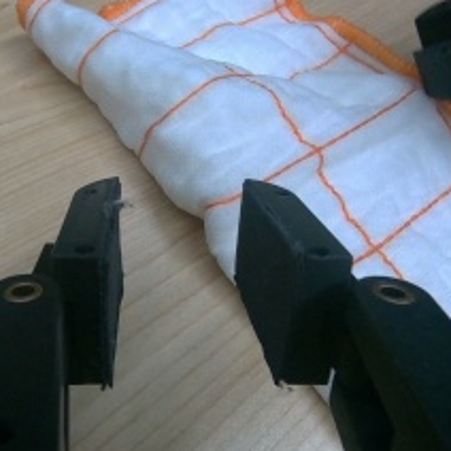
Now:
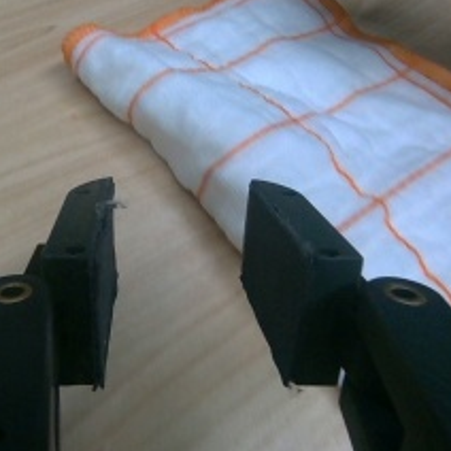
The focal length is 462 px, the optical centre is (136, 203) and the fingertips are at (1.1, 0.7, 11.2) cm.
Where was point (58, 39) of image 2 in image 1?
[12, 15]
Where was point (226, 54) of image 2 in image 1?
[174, 41]
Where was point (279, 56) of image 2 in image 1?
[224, 41]
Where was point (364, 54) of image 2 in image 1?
[309, 32]
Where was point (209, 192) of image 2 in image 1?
[148, 149]
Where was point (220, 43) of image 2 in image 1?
[167, 32]
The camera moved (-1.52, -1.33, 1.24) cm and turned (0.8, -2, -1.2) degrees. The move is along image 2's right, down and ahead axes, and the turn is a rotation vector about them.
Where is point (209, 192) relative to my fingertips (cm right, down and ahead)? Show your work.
Same point in image 1: (148, 149)
Lens distortion: small
With the camera's turn undone = (148, 149) rotated by (-0.8, 2, 1.2) degrees = (165, 156)
Parallax in x = 165 - 209 = -44 px
Pixels from centre = 165 - 136 = 29 px
Depth = (focal length · move right - pixels from centre · move ahead) / parallax = (462 · (-1.52) - 29 · 1.24) / (-44) = (-702.24 - 35.96) / (-44) = -738.2 / (-44) = 16.8 cm
Right of the camera = (x - centre x) · depth / focal length = (209 - 136) · 16.8 / 462 = 2.7 cm
Down from the camera = (y - centre y) · depth / focal length = (192 - 203) · 16.8 / 462 = -0.4 cm
Offset = (right, down, depth) - fingertips = (2.7, -0.4, 16.8) - (1.1, 0.7, 11.2) = (1.6, -1.1, 5.6) cm
Is that point where the fingertips would close? no
